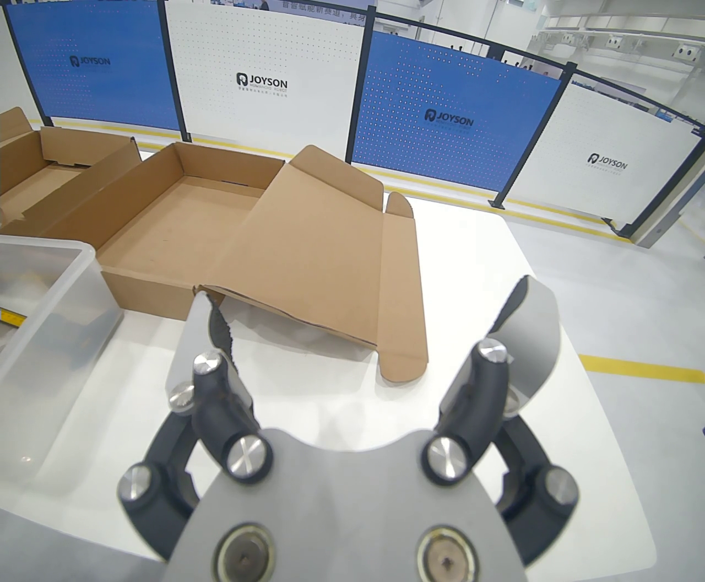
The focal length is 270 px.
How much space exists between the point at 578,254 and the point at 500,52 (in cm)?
165.4

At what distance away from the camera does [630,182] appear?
215.3 centimetres

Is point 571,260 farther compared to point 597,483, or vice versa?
point 571,260

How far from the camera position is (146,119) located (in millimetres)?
2201

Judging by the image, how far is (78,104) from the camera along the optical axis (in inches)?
83.03

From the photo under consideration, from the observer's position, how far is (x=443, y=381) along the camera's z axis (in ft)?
1.008

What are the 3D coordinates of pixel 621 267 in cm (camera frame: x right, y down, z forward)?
(222.0, -11.5, 205.0)

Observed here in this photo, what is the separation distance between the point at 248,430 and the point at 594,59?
12.393ft

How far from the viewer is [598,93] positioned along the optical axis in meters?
1.767

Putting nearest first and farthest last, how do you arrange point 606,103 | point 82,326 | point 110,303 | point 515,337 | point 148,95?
point 515,337 < point 82,326 < point 110,303 < point 606,103 < point 148,95

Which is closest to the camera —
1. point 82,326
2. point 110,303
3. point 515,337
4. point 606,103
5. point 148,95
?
point 515,337

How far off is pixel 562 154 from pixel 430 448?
289.3 centimetres

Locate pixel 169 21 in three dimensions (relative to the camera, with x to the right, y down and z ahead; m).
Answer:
(-1.324, -1.874, 1.710)

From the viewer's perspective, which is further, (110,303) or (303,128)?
(303,128)

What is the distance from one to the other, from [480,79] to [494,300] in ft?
7.172

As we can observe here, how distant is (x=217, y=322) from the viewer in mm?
102

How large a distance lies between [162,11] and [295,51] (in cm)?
99.3

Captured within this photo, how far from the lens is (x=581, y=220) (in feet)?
8.257

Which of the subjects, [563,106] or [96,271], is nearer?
[96,271]

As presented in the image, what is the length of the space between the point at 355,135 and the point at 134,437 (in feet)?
7.989

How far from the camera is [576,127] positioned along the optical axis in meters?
1.945

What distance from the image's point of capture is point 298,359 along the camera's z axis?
298 mm

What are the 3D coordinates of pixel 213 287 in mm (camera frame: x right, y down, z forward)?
(-138, 7, 261)
